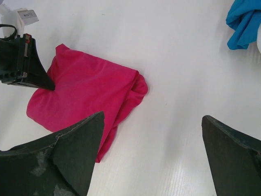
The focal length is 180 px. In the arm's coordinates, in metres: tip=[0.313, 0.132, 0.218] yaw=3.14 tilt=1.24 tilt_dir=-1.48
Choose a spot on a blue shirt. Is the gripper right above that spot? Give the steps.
Blue shirt: at (251, 29)
Where the gripper would land: (182, 142)
Gap right in the picture ≈ 0.124 m
Gap up in the picture ≈ 0.148 m
Picture right, in the arm's axes = (cos(yaw), sin(yaw)) = (cos(3.14), sin(3.14)) = (-1.000, 0.002)
Picture up, in the arm's axes = (-sin(yaw), cos(yaw)) = (-0.002, -1.000)
Move = gap right · picture right + gap up · picture up = 0.124 · (-1.000, 0.002) + 0.148 · (-0.002, -1.000) = (-0.124, -0.148) m
New position = tip + move = (0.313, 0.132) + (-0.124, -0.148) = (0.189, -0.016) m
Length of the move = √((-0.124)² + (-0.148)²) = 0.193 m
Lined up (within 0.02 m)? 0.193 ≥ 0.02, so no
